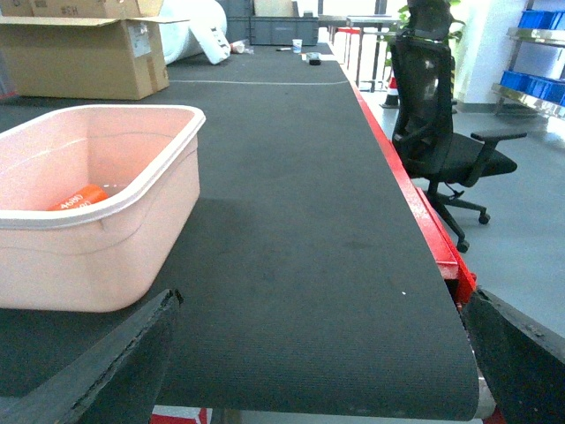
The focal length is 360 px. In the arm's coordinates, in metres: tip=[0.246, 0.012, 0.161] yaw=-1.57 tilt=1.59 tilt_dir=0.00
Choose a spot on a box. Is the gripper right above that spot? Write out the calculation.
Box: at (93, 258)
Spot straight below the gripper: below the picture
Error right in the picture ≈ -0.187 m
Error up in the picture ≈ 0.182 m
Picture right, in the arm's axes = (cos(yaw), sin(yaw)) = (cos(-1.57), sin(-1.57)) = (0.001, -1.000)
Picture up, in the arm's axes = (-sin(yaw), cos(yaw)) = (1.000, 0.001)
Move = error right * picture right + error up * picture up = -0.187 * (0.001, -1.000) + 0.182 * (1.000, 0.001) = (0.182, 0.187) m
New position = tip + move = (0.246, 0.012) + (0.182, 0.187) = (0.428, 0.199) m
Length of the move = sqrt(0.182^2 + 0.187^2) = 0.261 m
Lined up (within 0.02 m)? 0.261 >= 0.02, so no
